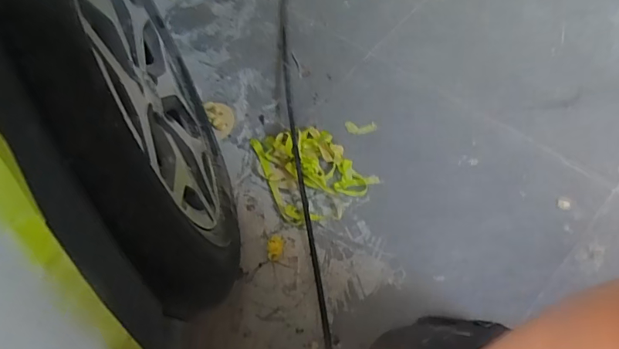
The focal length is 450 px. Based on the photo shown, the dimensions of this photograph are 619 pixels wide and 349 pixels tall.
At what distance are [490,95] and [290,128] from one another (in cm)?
44.4

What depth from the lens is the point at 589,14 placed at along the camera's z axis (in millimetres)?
976

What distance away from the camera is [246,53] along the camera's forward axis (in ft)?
3.966

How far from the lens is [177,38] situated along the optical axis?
1.250 metres

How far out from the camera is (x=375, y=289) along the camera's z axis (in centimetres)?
81.5

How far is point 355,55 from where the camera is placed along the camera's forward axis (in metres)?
1.139

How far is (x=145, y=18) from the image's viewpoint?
2.765 feet

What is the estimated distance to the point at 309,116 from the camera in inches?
39.13

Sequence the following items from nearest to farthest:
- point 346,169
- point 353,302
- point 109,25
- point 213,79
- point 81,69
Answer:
point 81,69
point 109,25
point 353,302
point 346,169
point 213,79

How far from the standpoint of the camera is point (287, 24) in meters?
1.245

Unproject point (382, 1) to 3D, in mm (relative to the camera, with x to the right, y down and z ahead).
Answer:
(191, -454, 1173)

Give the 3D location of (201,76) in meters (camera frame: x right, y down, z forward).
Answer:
(-0.279, -0.255, 1.158)

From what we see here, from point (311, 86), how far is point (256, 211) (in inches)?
13.73

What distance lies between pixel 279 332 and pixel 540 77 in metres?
0.744

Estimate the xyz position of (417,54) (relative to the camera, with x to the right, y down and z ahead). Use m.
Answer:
(0.252, -0.281, 1.048)

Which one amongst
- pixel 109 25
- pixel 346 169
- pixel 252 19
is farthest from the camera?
pixel 252 19

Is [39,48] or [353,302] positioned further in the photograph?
[353,302]

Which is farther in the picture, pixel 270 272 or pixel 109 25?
pixel 270 272

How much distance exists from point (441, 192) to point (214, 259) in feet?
1.620

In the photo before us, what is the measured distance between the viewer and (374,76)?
1058mm

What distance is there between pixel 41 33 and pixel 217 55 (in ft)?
2.829

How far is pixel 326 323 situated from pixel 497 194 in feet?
1.326

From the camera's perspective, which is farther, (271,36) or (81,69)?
(271,36)
